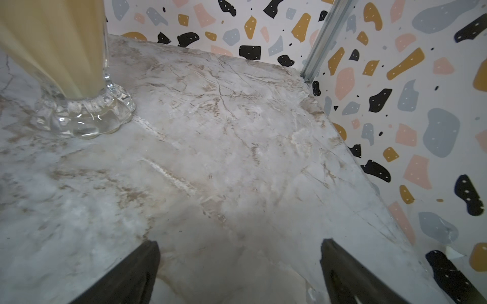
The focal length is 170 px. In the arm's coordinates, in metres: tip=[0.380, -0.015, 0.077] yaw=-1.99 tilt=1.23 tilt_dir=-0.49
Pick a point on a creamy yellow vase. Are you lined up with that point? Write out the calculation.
Creamy yellow vase: pixel (53, 33)
Going straight down, the gripper lands at: (224, 272)
Gap right in the picture ≈ -0.147 m
Gap up in the picture ≈ 0.111 m
Picture right, in the arm's axes = (cos(yaw), sin(yaw)) = (cos(-1.99), sin(-1.99)) = (-0.407, -0.913)
Picture up, in the arm's axes = (-sin(yaw), cos(yaw)) = (0.913, -0.407)
Move = gap right * picture right + gap up * picture up = -0.147 * (-0.407, -0.913) + 0.111 * (0.913, -0.407) = (0.161, 0.089) m
Target = tip + move = (0.380, -0.015) + (0.161, 0.089) = (0.541, 0.074) m
Length of the move = sqrt(0.161^2 + 0.089^2) = 0.184 m
Lined up (within 0.02 m)? 0.184 >= 0.02, so no
